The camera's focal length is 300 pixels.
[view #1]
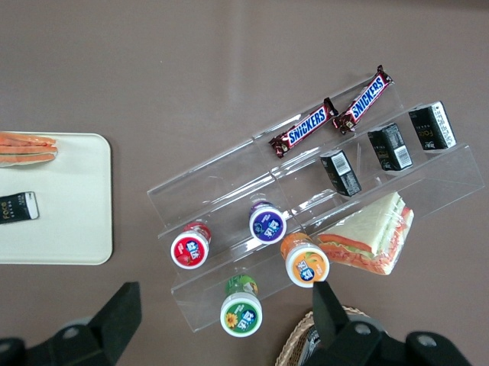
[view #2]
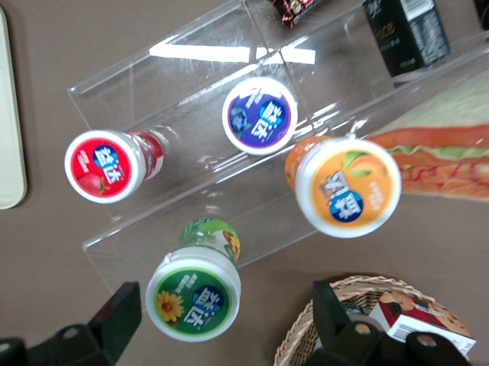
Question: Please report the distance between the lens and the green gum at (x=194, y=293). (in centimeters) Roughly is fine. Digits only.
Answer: 17

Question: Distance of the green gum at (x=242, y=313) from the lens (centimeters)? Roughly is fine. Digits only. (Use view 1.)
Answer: 38

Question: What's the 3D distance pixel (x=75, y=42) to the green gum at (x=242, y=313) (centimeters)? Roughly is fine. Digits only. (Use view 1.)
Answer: 58

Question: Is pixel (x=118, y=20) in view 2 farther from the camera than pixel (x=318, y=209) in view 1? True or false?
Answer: False

